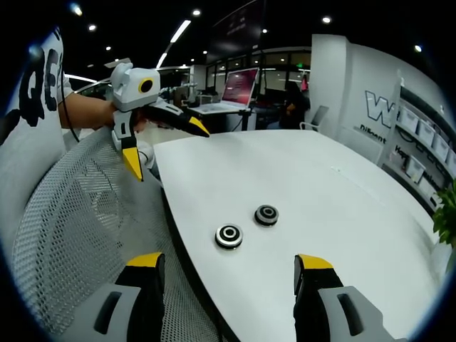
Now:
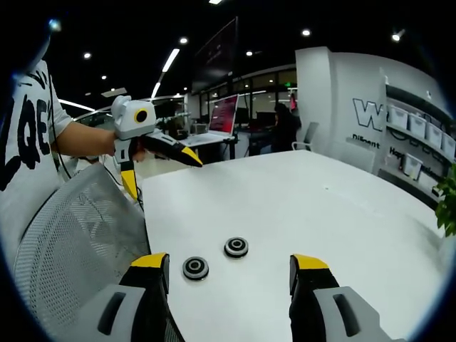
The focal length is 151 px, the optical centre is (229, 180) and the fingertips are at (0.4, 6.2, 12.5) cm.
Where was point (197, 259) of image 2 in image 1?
[230, 226]
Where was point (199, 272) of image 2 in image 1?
[233, 240]
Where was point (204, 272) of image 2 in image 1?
[237, 241]
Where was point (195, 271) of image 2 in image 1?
[229, 238]
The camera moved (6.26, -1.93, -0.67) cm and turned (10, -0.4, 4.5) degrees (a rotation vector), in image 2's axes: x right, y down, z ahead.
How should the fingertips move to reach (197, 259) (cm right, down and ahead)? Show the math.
Match in image 1: (230, 226)
Lens distortion: too large to triangulate
Depth ≈ 22.1 cm
Right of the camera ≈ -5.4 cm
Down from the camera ≈ 13.1 cm
From the fingertips = (right, down, depth) − fingertips = (-5.4, 13.1, 22.1) − (0.4, 6.2, 12.5) = (-5.8, 6.9, 9.6) cm
Would the fingertips close on that exact spot? no
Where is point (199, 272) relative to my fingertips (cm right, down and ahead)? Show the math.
Match in image 1: (233, 240)
Lens distortion: too large to triangulate
Depth ≈ 19.9 cm
Right of the camera ≈ -4.6 cm
Down from the camera ≈ 14.3 cm
From the fingertips = (right, down, depth) − fingertips = (-4.6, 14.3, 19.9) − (0.4, 6.2, 12.5) = (-5.0, 8.1, 7.4) cm
Would the fingertips close on that exact spot? no
